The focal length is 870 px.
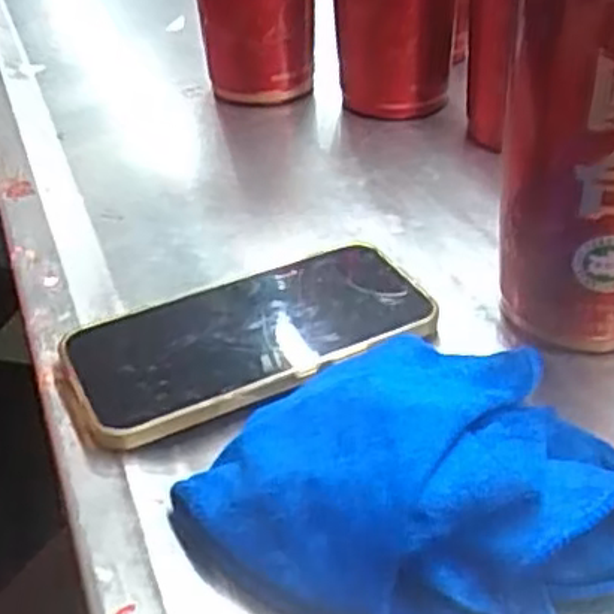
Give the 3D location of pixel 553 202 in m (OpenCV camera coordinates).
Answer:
(0.098, -0.041, 0.340)

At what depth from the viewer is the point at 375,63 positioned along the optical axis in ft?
1.865

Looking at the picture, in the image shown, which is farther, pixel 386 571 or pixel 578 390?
pixel 578 390

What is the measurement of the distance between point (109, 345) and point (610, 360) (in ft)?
0.721

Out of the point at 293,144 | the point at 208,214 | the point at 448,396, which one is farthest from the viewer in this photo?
the point at 293,144

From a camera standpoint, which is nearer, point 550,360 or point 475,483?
point 475,483

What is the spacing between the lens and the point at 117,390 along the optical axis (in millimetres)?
367

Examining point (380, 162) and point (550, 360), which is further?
point (380, 162)

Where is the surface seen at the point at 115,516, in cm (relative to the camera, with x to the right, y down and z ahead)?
(-7.0, 7.6, 33.0)

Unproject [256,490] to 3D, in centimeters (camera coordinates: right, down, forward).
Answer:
(-1.7, 6.3, 30.5)

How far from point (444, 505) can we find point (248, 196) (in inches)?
11.46

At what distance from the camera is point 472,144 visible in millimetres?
544

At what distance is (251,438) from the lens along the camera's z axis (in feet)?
1.085

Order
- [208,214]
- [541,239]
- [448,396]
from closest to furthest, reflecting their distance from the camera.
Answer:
[448,396] < [541,239] < [208,214]

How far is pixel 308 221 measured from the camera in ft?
1.606

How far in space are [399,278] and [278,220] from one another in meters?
0.104

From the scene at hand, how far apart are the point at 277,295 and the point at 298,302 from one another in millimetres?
13

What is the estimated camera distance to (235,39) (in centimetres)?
64.0

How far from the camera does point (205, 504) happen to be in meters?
0.312

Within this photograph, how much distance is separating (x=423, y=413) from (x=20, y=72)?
0.538 m

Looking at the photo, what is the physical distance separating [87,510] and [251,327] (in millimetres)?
106

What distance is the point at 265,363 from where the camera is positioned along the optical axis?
0.374 metres

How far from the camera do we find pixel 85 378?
374 mm
